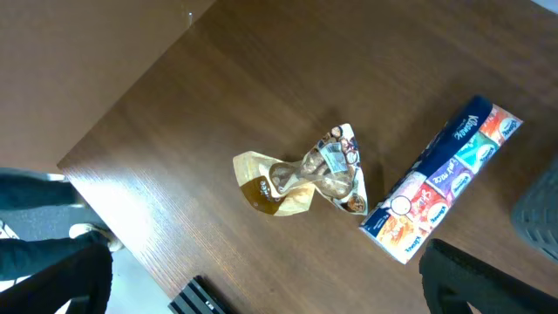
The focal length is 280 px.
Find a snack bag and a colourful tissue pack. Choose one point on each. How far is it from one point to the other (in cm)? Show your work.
Snack bag: pixel (280, 183), depth ≈ 44.3 cm
Colourful tissue pack: pixel (399, 223), depth ≈ 39.7 cm
Offset in the image plane ≈ 17.6 cm
Depth offset = 44.3 - 39.7 = 4.6 cm
Total distance = sqrt(offset in the image plane^2 + depth offset^2) = sqrt(17.6^2 + 4.6^2) = 18.2 cm
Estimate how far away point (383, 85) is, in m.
0.504
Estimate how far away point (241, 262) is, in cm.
47.1
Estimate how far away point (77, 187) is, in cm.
53.9
